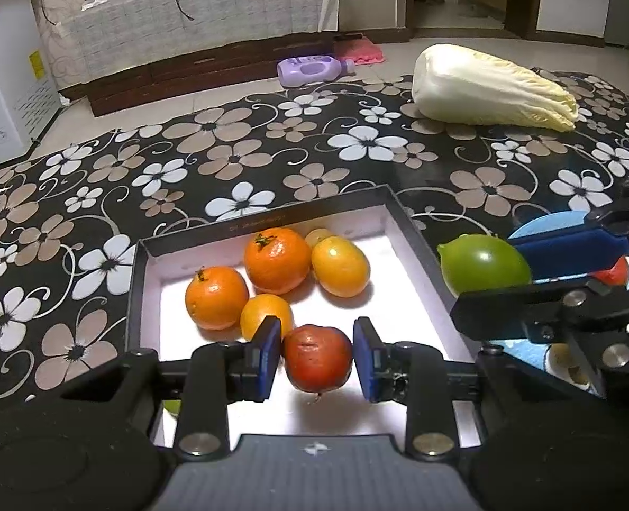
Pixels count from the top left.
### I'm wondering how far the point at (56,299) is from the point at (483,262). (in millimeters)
300 millimeters.

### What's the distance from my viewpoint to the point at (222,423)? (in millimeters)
69 millimeters.

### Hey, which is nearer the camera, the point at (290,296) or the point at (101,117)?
The point at (290,296).

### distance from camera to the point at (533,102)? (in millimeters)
360 millimeters.

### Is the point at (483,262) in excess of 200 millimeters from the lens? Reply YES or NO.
NO.

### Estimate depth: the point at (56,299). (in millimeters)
267 millimeters.

